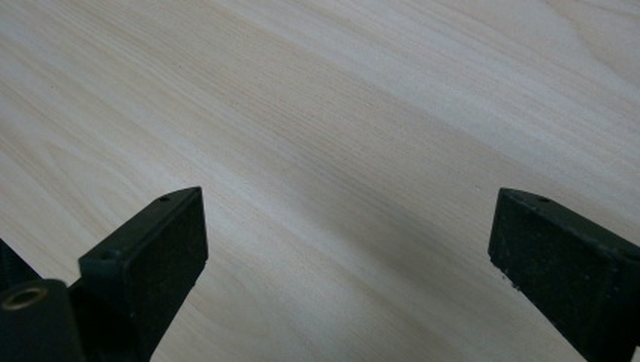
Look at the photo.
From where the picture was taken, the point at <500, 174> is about 141mm away.
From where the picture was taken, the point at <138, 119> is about 188mm away.
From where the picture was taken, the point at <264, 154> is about 168mm away.
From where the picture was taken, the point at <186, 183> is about 177mm away.
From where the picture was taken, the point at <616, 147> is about 132mm away.
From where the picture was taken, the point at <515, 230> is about 84mm away.
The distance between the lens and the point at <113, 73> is 196mm.
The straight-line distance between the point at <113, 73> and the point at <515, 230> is 221mm.
